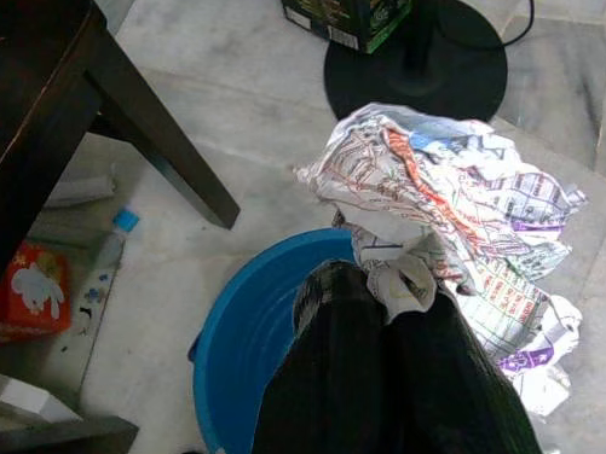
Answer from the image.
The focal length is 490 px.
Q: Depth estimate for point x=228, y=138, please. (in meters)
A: 0.791
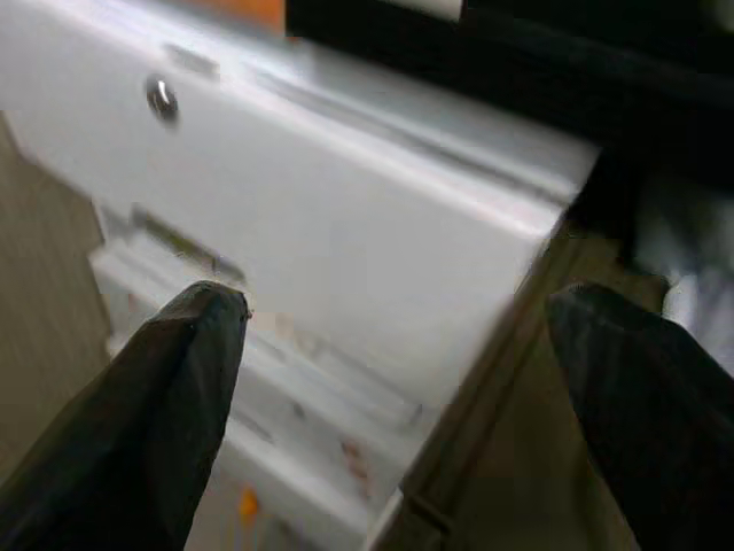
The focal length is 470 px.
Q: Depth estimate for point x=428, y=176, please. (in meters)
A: 0.204
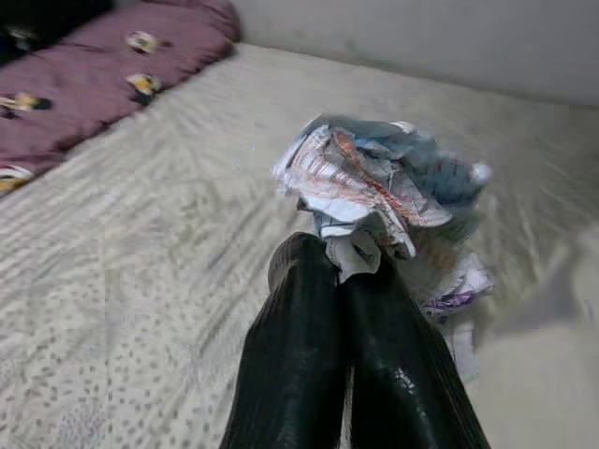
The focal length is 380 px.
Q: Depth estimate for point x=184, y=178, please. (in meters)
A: 0.750
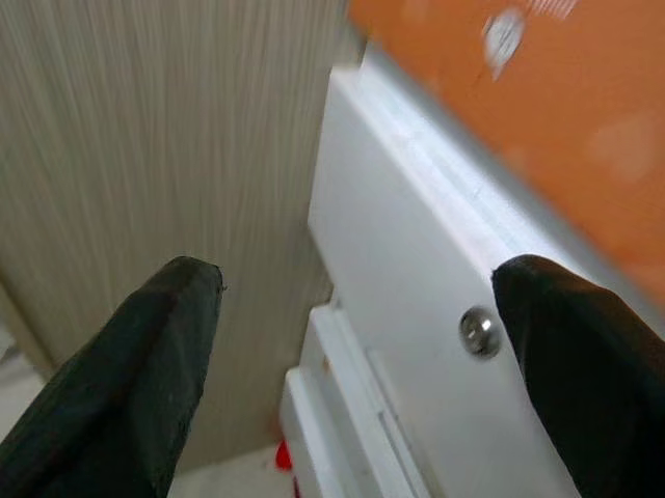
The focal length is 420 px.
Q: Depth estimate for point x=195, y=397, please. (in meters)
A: 0.084
